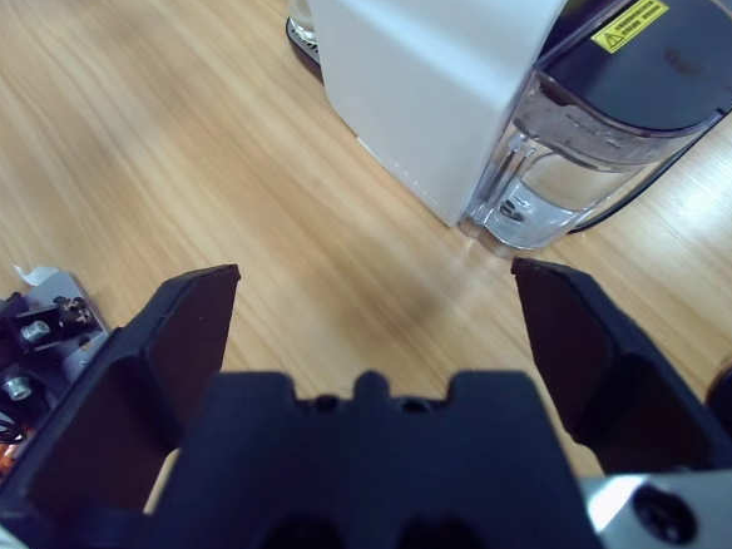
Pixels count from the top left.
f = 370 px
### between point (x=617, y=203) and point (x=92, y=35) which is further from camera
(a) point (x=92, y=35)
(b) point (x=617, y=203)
(a) point (x=92, y=35)

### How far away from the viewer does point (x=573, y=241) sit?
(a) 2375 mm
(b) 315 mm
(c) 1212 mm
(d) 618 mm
(b) 315 mm

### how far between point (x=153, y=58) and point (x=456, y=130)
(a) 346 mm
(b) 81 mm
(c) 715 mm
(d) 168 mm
(a) 346 mm

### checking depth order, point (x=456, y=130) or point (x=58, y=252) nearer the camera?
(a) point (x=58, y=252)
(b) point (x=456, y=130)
(b) point (x=456, y=130)

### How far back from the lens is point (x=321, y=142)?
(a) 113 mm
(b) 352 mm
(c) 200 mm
(b) 352 mm

